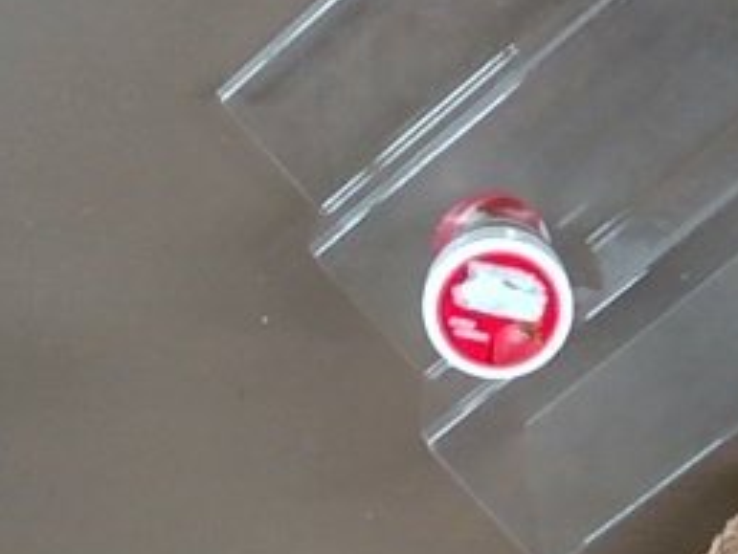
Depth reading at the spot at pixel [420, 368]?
59.1 cm
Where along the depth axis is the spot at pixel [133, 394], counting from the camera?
61.4 cm
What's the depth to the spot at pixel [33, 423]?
62.4 cm
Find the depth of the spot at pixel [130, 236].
58.9 cm
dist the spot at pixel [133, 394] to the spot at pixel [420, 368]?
15.6 cm
